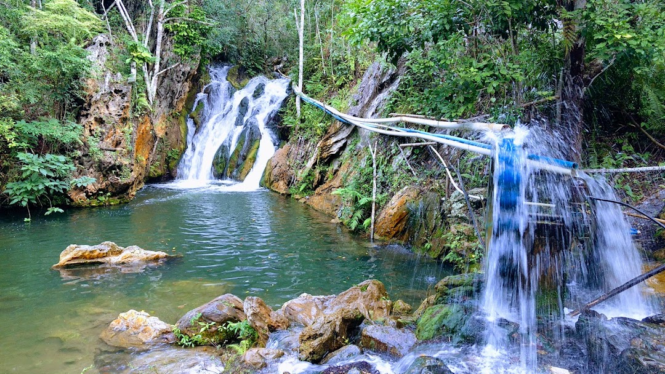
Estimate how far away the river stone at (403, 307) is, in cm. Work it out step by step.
Endpoints: (392, 307), (412, 307)
Actual size ≈ 28.6 cm
Size in pixels = 412 − 392 = 20 px
Focal length ≈ 380 px
Depth = focal length × actual size / size in pixels = 380 × 28.6 / 20 = 543.4 cm
